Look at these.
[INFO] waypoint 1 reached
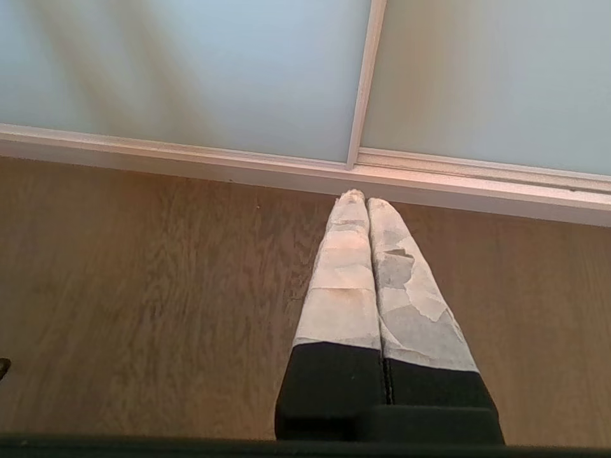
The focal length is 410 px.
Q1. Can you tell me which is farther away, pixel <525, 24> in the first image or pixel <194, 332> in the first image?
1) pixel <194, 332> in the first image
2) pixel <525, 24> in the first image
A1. 1)

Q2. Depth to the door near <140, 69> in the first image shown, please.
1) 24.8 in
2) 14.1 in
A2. 1)

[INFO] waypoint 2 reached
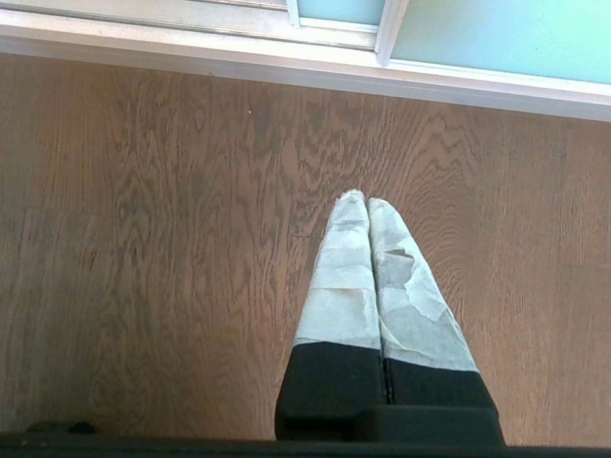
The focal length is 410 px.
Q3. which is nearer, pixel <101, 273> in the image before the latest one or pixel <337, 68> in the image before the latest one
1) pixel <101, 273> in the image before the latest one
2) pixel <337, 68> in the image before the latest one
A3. 2)

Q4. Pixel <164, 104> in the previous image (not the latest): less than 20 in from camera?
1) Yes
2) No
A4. 2)

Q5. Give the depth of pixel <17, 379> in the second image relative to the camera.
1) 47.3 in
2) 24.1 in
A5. 2)

